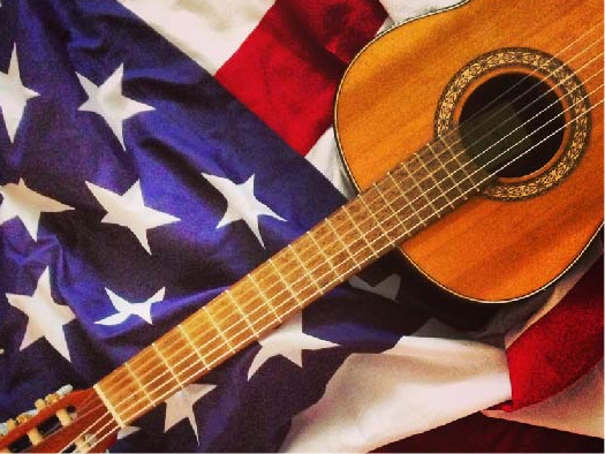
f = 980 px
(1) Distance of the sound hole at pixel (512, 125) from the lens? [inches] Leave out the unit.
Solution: 36.5
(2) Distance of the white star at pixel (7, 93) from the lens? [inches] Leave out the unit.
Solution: 40.5
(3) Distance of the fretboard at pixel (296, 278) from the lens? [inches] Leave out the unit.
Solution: 36.7
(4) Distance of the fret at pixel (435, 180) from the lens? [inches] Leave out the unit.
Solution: 36.5
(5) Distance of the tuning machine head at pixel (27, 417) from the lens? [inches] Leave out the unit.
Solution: 35.6
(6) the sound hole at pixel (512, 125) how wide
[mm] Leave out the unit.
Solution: 97
